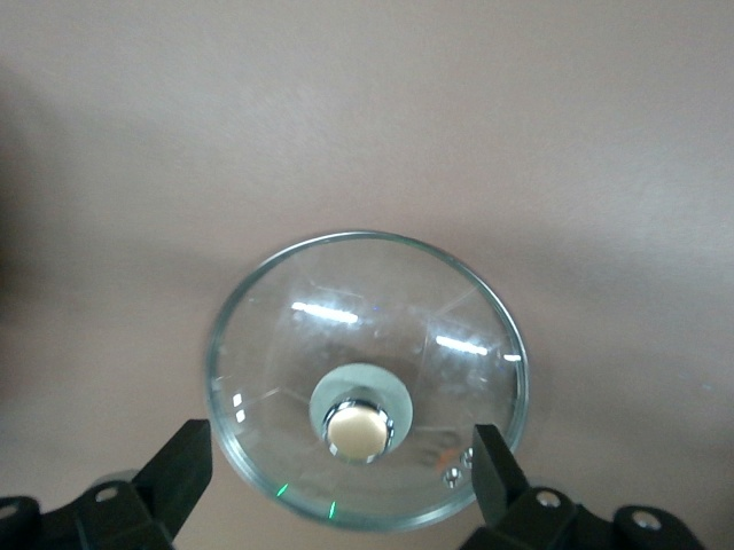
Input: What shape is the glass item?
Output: It is round.
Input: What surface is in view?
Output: It is a plain, smooth, beige-grey surface.
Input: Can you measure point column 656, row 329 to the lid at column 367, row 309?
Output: Around 20.4 centimeters.
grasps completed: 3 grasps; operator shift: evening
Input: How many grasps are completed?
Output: 3 grasps
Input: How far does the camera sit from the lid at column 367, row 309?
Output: Around 31.9 centimeters.
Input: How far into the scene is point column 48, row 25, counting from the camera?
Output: Around 29.3 centimeters.
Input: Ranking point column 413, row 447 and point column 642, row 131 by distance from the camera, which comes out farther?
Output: Point column 413, row 447.
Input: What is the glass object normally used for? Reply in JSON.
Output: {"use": "covering a pot or pan"}
